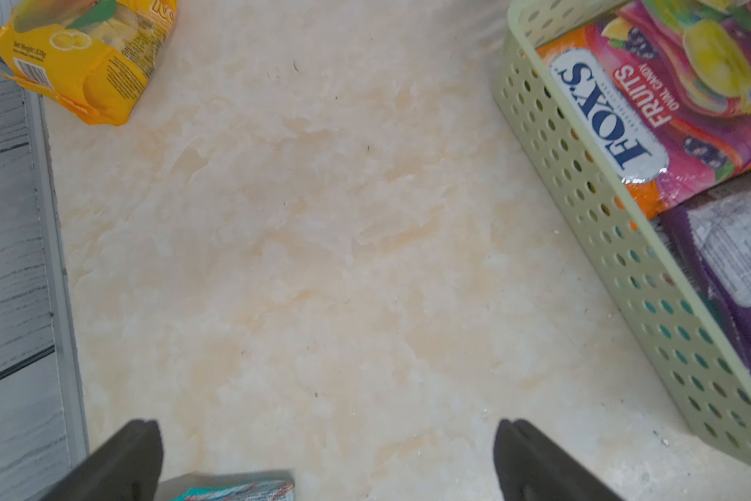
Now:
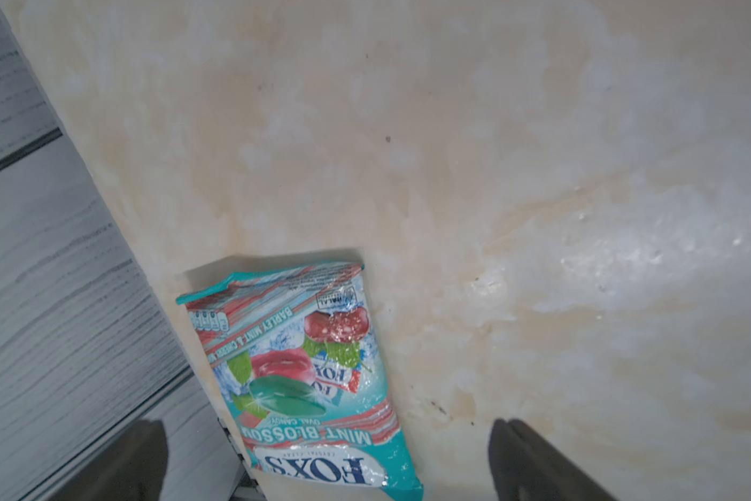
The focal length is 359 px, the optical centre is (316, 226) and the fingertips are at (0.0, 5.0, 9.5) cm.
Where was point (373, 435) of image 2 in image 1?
out of view
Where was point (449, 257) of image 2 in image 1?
[350, 479]
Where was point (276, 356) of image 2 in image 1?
out of view
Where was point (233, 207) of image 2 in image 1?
[202, 431]
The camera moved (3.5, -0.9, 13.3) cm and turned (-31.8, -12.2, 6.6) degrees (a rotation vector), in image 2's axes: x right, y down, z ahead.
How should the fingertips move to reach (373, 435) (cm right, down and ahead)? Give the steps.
In image 1: out of view, so can't triangulate
Depth: about 20.8 cm
Right of the camera: about 3.3 cm
Down from the camera: about 11.3 cm
Offset = (right, down, depth) - fingertips = (3.3, 11.3, 20.8) - (0.0, 5.0, 9.5) = (3.3, 6.3, 11.3) cm
Between the fingers? no
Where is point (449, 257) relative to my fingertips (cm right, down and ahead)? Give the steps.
In image 1: (350, 479)
Lens distortion: small
Corrected for the turn = (350, 479) rotated by (31.8, 12.2, -6.6) degrees = (432, 243)
Shift in x = 432 - 449 = -17 px
Pixels from centre = 432 - 316 = 116 px
Depth = (focal length * move right - pixels from centre * move ahead) / shift = (359 * 3.5 - 116 * 13.3) / (-17) = (1256.5 - 1542.8) / (-17) = -286.3 / (-17) = 16.8 cm
Right of the camera = (x - centre x) * depth / focal length = (449 - 316) * 16.8 / 359 = 6.2 cm
Down from the camera = (y - centre y) * depth / focal length = (257 - 226) * 16.8 / 359 = 1.5 cm
Offset = (right, down, depth) - fingertips = (6.2, 1.5, 16.8) - (0.0, 5.0, 9.5) = (6.2, -3.5, 7.3) cm
Between the fingers? no
